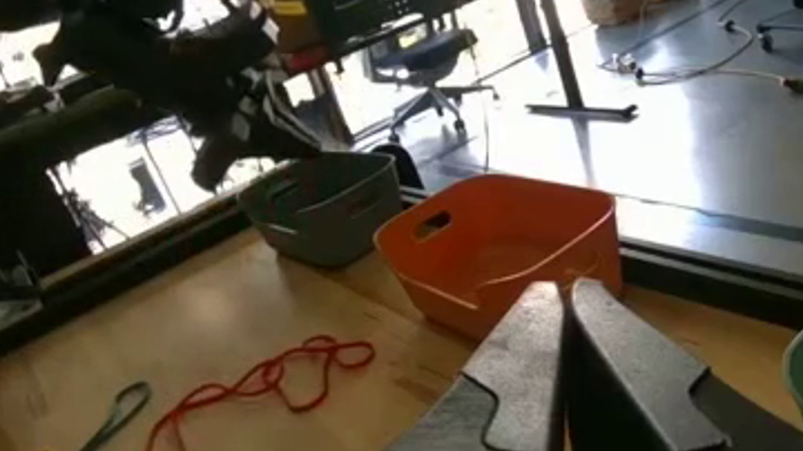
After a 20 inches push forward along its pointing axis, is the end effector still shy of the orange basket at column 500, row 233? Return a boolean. False
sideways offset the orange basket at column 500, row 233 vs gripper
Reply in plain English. The lateral offset of the orange basket at column 500, row 233 from the gripper fingertips is 0.013 meters left.
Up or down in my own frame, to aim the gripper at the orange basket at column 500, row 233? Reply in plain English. For pointing at the orange basket at column 500, row 233, the required vertical shift in gripper coordinates is down.
